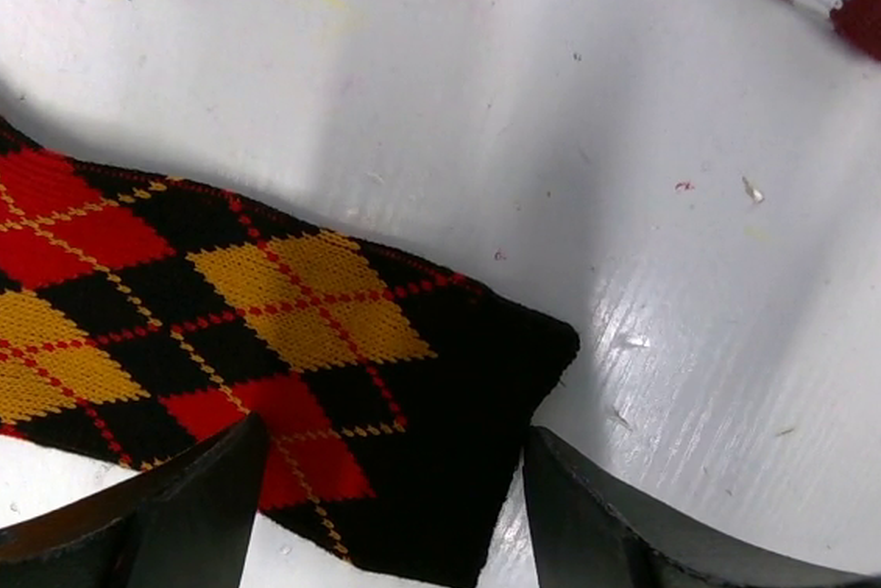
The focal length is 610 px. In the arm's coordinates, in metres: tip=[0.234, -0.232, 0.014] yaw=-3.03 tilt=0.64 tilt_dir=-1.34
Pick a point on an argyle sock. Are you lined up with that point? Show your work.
Argyle sock: at (113, 312)
Spot straight below the gripper: (392, 436)
Gap right in the picture ~ -0.067 m
Gap up in the picture ~ 0.030 m
Picture right, in the arm's axes = (cos(yaw), sin(yaw)) = (cos(-3.03), sin(-3.03)) = (-0.994, -0.111)
Picture up, in the arm's axes = (-sin(yaw), cos(yaw)) = (0.111, -0.994)
Move = gap right * picture right + gap up * picture up = -0.067 * (-0.994, -0.111) + 0.030 * (0.111, -0.994) = (0.070, -0.022) m
Goal = tip + move = (0.234, -0.232) + (0.070, -0.022) = (0.304, -0.254) m
Length of the move = sqrt(0.070**2 + (-0.022)**2) = 0.073 m
Lined up (within 0.02 m)? 0.073 >= 0.02, so no
